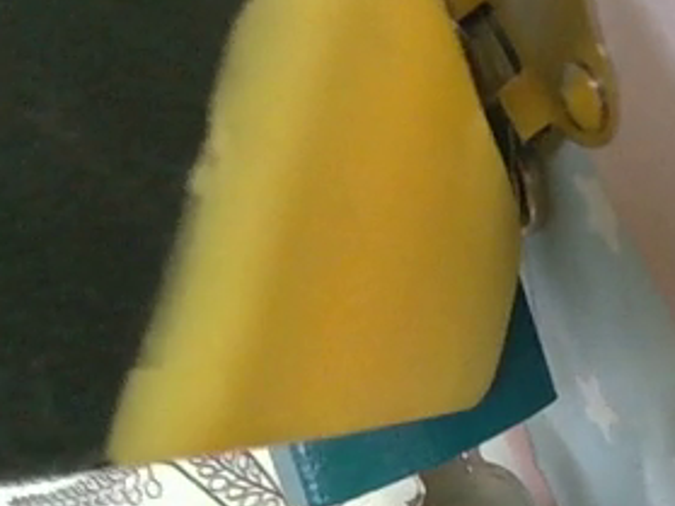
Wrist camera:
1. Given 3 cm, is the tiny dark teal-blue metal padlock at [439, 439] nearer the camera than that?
No.
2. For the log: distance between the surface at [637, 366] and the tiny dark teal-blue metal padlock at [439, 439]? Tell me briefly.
Around 1.8 cm, point to point.
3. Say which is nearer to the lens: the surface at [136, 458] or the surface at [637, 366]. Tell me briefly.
The nearer one is the surface at [136, 458].
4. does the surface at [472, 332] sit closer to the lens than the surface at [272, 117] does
No.
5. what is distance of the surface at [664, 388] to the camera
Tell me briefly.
7.3 cm.
